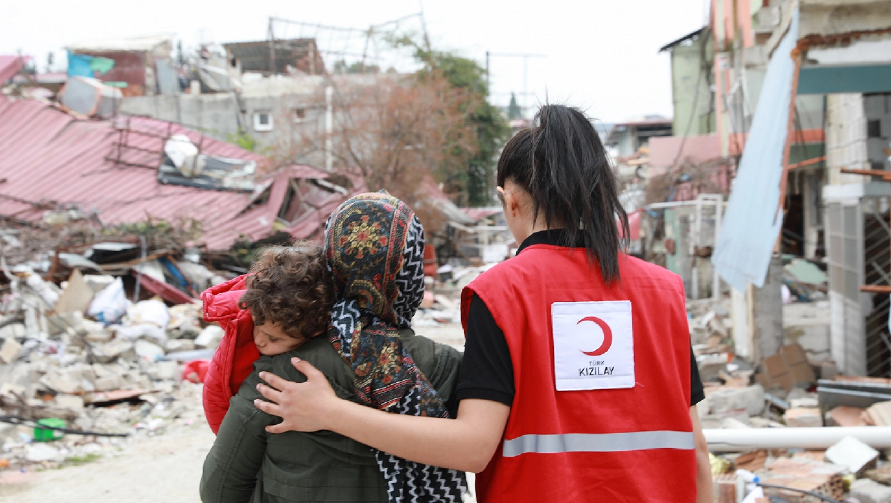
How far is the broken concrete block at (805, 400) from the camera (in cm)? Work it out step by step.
Edges: (789, 404), (817, 399)
Real size ≈ 26.2 cm
Size in pixels = √((817 − 789)² + (404 − 399)²) = 28 px
Focal length ≈ 670 px
Depth = focal length × real size ÷ size in pixels = 670 × 26.2 ÷ 28 = 626.9 cm
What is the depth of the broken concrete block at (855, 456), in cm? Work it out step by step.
Edges: (833, 445), (872, 466)
Real size ≈ 26.0 cm
Size in pixels = √((872 − 833)² + (466 − 445)²) = 44 px
Depth = focal length × real size ÷ size in pixels = 670 × 26.0 ÷ 44 = 395.9 cm
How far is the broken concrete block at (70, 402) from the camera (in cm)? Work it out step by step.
Edges: (54, 397), (84, 406)
Real size ≈ 30.3 cm
Size in pixels = √((84 − 54)² + (406 − 397)²) = 31 px
Depth = focal length × real size ÷ size in pixels = 670 × 30.3 ÷ 31 = 654.9 cm
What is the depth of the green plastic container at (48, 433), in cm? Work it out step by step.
Edges: (35, 427), (64, 427)
Real size ≈ 26.0 cm
Size in pixels = 64 − 35 = 29 px
Depth = focal length × real size ÷ size in pixels = 670 × 26.0 ÷ 29 = 600.7 cm
